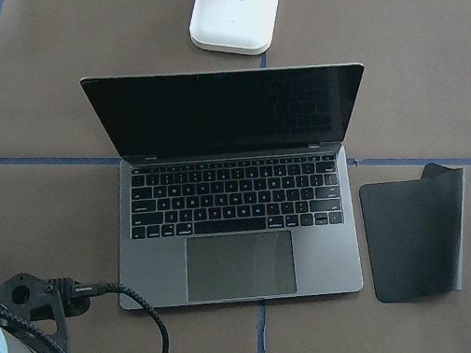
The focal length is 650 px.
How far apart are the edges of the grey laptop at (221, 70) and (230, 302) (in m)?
0.339
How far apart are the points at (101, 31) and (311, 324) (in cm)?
53.9
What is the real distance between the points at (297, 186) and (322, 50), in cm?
23.5
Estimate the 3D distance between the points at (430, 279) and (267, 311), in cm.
21.1
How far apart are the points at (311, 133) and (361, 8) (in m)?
0.236
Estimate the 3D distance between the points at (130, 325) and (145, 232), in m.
0.122
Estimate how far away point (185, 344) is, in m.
0.807
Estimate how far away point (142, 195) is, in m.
0.866
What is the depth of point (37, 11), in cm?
97.7
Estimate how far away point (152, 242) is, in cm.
85.2
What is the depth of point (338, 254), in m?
0.840
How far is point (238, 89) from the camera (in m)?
0.913
